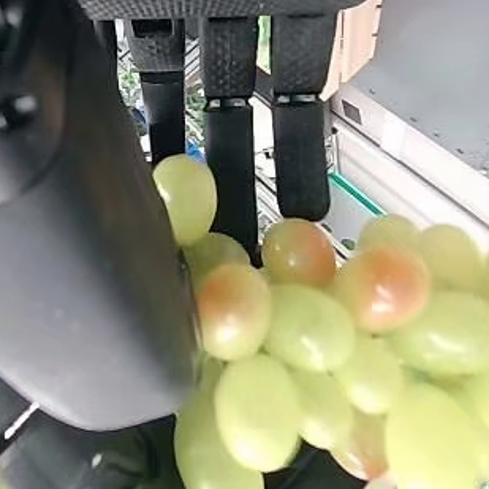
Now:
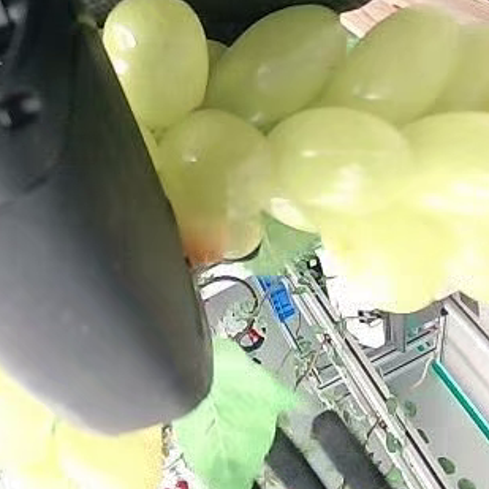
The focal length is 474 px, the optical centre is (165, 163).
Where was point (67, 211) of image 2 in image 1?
on the gripper
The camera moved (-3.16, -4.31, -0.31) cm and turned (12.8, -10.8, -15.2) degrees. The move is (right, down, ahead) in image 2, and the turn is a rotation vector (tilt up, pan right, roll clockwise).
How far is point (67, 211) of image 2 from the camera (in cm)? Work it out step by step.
Same point in image 1: it moves with the camera, so can't triangulate
Depth by eye: about 5.9 cm
